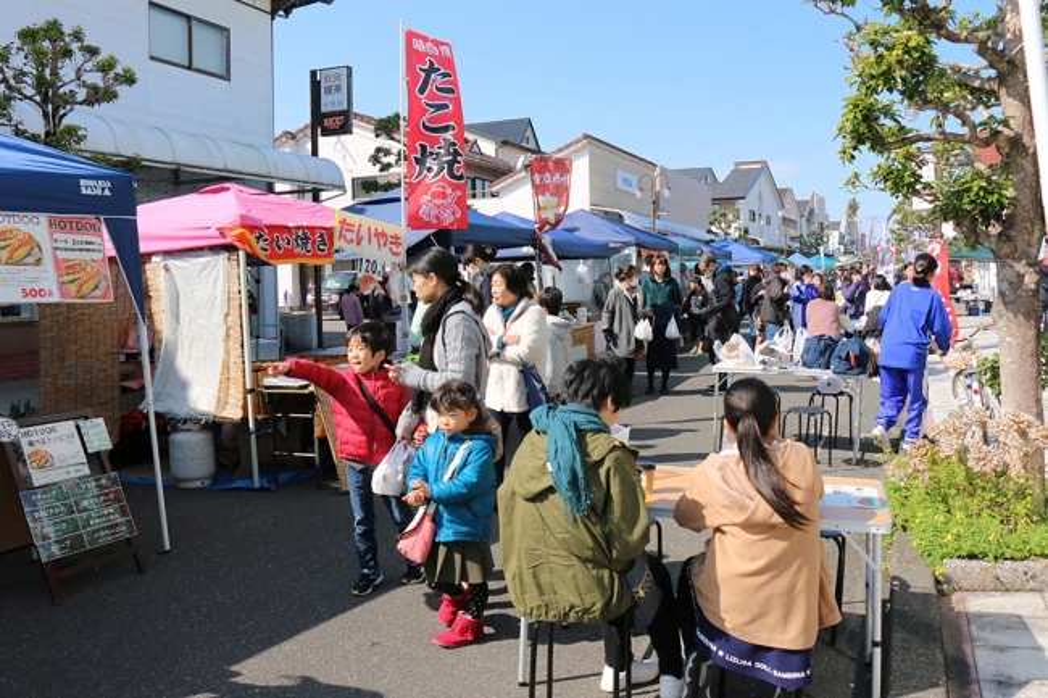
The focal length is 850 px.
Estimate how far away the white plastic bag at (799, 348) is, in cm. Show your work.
Edge pixels: (803, 327), (793, 363)
Physical size ≈ 36.0 cm
Apparent size = √((803 - 793)² + (363 - 327)²) = 37 px
Depth = focal length × physical size / apparent size = 850 × 36.0 / 37 = 827.0 cm
